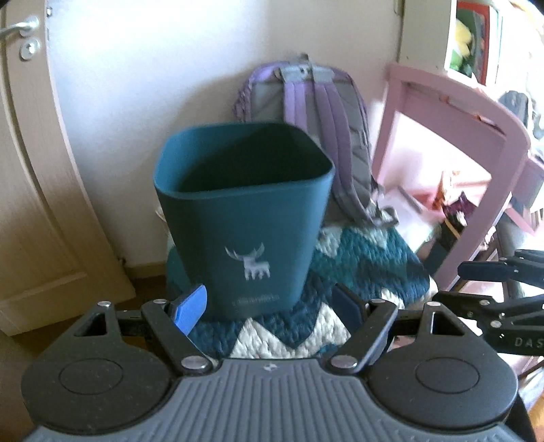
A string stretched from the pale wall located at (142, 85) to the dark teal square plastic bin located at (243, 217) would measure 510 mm.
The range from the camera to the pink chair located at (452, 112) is 469 mm.
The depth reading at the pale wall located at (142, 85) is 506 mm.
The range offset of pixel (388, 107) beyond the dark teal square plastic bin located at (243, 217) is 398 mm.
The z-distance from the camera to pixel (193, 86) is 552 mm.
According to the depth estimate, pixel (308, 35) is 524 mm from the camera.
